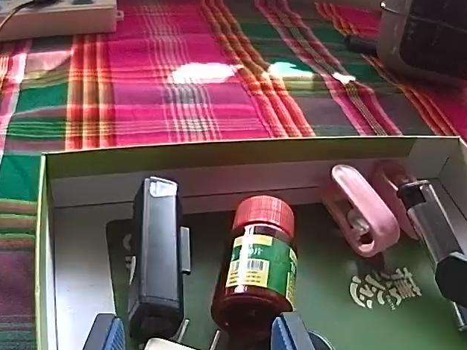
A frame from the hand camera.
**As seen in the frame, should the green-rimmed shallow box at (383, 314) be carried up or down to reach the pink clip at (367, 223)?**
up

**With the gripper camera view in mind, would the pink clip be narrower than 1.1 cm? Answer yes or no.**
no

